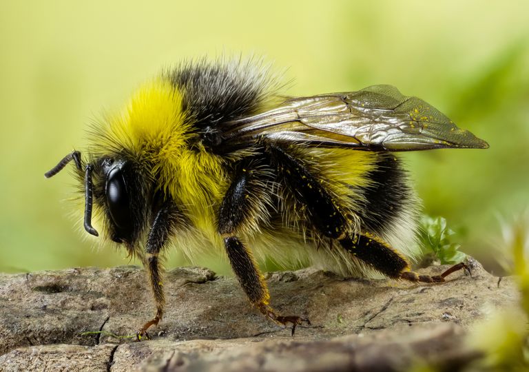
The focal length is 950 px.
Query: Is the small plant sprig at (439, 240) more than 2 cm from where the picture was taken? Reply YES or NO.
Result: YES.
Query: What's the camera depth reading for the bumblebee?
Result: Close to 3.5 cm.
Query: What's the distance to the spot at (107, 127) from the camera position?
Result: The camera is 3.7 cm from the spot at (107, 127).
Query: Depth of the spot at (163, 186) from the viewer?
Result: 3.6 cm, roughly.
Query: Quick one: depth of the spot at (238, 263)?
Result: It's roughly 3.4 cm from the lens.
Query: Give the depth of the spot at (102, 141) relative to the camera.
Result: 3.7 cm.
